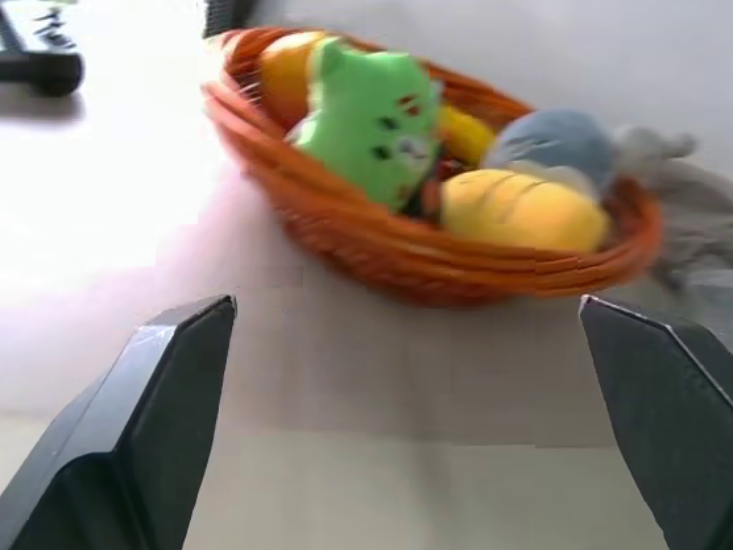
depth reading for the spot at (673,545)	3 inches
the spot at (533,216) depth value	9 inches
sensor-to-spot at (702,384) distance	3 inches
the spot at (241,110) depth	9 inches
